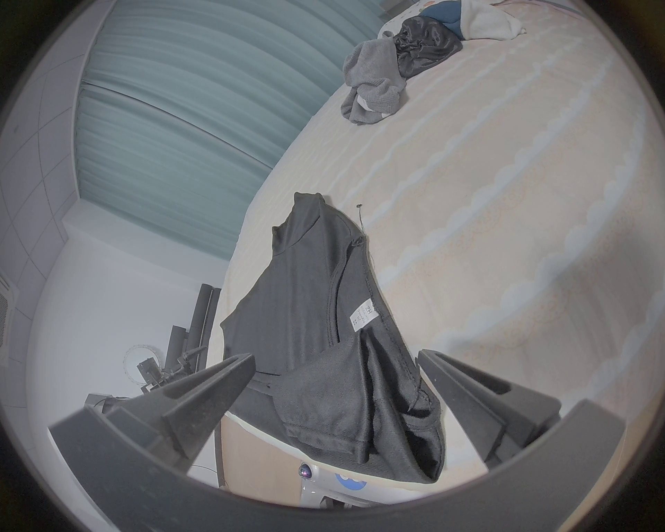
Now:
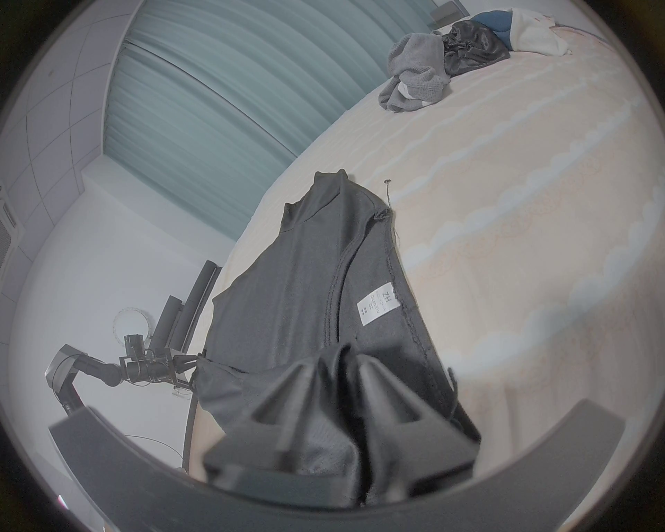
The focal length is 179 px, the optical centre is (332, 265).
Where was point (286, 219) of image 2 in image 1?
[276, 242]
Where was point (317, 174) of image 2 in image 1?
[296, 194]
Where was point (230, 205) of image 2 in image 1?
[215, 226]
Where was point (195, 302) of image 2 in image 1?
[199, 327]
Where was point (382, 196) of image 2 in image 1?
[356, 221]
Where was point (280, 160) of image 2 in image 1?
[255, 173]
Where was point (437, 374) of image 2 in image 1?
[408, 363]
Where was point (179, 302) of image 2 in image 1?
[183, 330]
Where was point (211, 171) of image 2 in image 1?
[190, 196]
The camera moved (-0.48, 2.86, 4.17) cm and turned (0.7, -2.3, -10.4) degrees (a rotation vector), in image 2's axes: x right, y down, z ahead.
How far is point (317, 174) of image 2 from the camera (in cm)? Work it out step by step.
Same point in image 1: (296, 194)
Lens distortion: too large to triangulate
Depth ≈ 37.5 cm
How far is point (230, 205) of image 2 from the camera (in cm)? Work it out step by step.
Same point in image 1: (215, 226)
Lens distortion: too large to triangulate
Depth ≈ 200.6 cm
